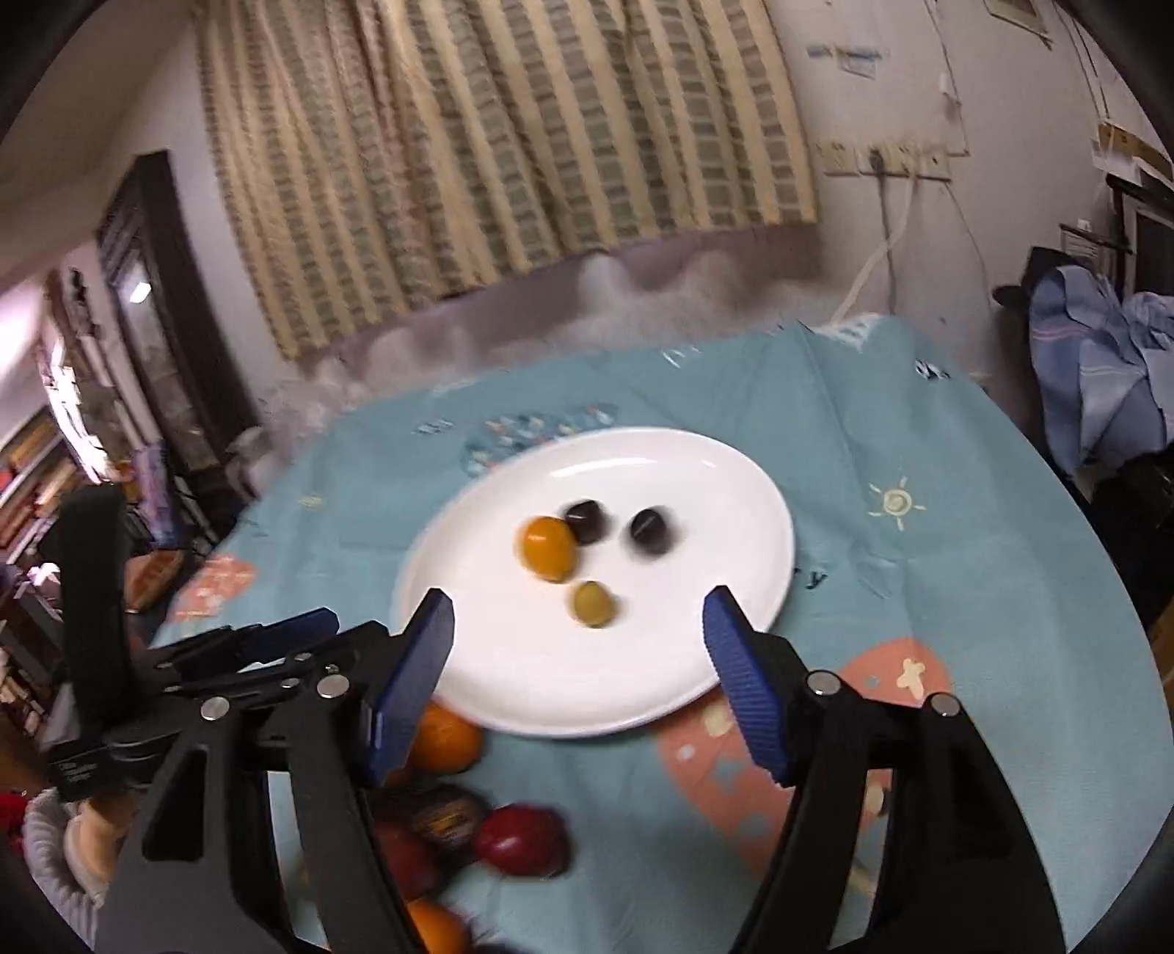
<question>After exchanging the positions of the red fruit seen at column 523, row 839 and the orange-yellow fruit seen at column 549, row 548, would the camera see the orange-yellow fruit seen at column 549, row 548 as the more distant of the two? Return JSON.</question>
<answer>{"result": "no"}</answer>
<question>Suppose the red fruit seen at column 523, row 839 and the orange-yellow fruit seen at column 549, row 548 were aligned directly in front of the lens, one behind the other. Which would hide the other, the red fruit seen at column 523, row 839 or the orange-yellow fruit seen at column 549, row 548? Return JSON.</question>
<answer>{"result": "the red fruit"}</answer>
